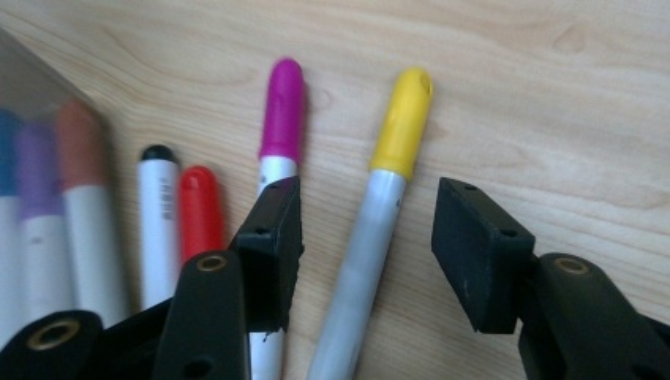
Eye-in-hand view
<question>When the pink marker near (x=285, y=106) is moved to the yellow-capped marker near (x=398, y=141), does it go right or left in the photo?</question>
<answer>right</answer>
<question>Is the yellow-capped marker near (x=398, y=141) too wide to fit between gripper fingers that open to 30 millimeters? (yes/no)</question>
<answer>No</answer>
<question>Going by the photo, to move the yellow-capped marker near (x=398, y=141) to where the magenta cap near (x=282, y=130) is, would you go right or left?</question>
<answer>left</answer>
